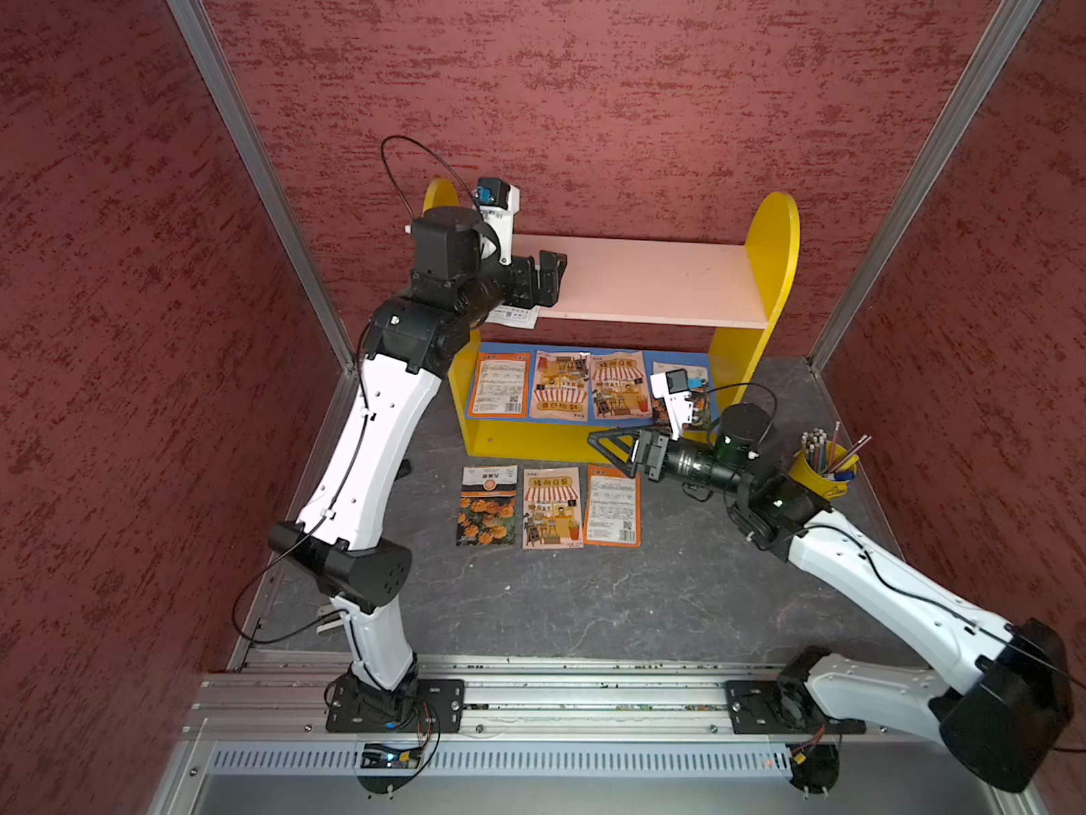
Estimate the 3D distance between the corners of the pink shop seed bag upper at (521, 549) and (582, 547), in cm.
11.5
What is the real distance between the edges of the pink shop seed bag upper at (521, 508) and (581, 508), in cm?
11.8
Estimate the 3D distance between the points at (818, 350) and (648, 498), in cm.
61.4
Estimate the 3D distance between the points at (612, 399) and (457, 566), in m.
0.43
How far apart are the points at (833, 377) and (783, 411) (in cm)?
20.1
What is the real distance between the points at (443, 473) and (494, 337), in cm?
38.2
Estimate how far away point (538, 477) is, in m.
1.01
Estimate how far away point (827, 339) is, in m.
1.19
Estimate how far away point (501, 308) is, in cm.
72.2
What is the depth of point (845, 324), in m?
1.16
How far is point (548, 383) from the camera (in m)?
0.99
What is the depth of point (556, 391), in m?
0.97
